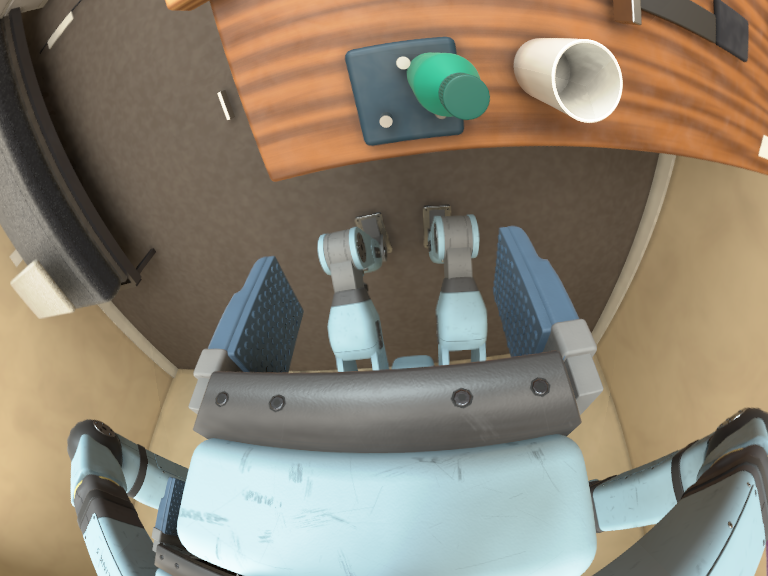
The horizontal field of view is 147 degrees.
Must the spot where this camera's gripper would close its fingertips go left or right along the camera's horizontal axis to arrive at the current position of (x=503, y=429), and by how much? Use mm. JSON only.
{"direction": "right", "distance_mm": 22}

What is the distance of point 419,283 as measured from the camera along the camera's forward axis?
64.12 inches

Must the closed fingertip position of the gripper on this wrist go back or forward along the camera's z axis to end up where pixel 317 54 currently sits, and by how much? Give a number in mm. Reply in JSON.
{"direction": "forward", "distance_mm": 166}

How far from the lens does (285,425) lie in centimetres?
6.1

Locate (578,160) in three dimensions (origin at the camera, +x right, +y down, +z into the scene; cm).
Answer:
(87.3, -57.2, 105.8)

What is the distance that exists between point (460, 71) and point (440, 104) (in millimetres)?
32

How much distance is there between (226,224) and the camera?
4.462 feet

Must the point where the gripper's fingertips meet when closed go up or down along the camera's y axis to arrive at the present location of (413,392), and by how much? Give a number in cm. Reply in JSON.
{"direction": "down", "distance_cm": 2.9}

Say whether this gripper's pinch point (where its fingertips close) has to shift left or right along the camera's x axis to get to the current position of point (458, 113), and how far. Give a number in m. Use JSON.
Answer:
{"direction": "right", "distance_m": 0.046}

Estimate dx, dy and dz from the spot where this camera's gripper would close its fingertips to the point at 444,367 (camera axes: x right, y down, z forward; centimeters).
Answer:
(1.2, 2.4, -6.6)

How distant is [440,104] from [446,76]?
0.082ft

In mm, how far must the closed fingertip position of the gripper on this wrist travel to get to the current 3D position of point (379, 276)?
1469

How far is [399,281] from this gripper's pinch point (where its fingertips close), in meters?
1.493

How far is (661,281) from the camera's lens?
1.131 metres

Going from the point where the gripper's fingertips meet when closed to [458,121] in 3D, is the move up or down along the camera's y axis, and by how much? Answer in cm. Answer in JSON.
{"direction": "up", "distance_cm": 21.3}

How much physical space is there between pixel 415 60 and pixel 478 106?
0.156 m

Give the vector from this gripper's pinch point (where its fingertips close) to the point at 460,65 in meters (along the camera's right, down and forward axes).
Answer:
(0.057, -0.165, 0.049)

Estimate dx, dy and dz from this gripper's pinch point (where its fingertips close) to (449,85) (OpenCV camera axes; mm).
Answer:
(39, -121, 23)

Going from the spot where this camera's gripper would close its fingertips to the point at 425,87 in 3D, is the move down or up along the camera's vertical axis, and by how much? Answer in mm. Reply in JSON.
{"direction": "up", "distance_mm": 152}

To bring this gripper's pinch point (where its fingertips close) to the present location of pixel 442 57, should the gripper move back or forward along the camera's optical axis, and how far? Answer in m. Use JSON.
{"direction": "forward", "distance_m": 0.056}
